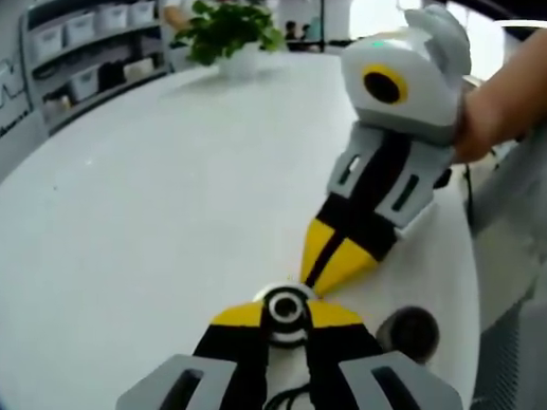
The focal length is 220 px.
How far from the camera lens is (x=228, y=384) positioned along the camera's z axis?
0.05 m

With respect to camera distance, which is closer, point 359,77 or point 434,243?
point 359,77

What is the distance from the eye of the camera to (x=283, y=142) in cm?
30.7

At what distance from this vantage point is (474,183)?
209 millimetres

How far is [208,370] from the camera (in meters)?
0.06

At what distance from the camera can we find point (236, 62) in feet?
2.04

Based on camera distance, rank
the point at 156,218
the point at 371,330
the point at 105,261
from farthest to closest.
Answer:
the point at 156,218 > the point at 105,261 > the point at 371,330

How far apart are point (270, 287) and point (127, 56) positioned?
112.07 inches

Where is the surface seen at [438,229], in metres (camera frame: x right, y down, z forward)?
(0.164, 0.026, 0.180)

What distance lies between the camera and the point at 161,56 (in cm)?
204.2

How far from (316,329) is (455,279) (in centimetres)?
14.9

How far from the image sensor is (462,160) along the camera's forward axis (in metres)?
0.13

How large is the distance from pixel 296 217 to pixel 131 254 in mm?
157

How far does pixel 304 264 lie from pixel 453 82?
5.96 inches

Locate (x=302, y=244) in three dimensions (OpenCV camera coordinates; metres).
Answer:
(0.023, 0.032, 0.179)

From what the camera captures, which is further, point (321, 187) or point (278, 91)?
point (278, 91)

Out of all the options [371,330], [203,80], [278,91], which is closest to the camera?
[371,330]

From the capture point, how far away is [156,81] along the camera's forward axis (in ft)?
2.87

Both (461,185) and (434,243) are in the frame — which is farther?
(461,185)

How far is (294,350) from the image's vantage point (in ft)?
0.39

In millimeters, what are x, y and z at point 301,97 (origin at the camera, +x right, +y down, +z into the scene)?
(61, -244, 468)

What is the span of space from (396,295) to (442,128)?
119mm

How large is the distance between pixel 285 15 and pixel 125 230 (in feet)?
15.94
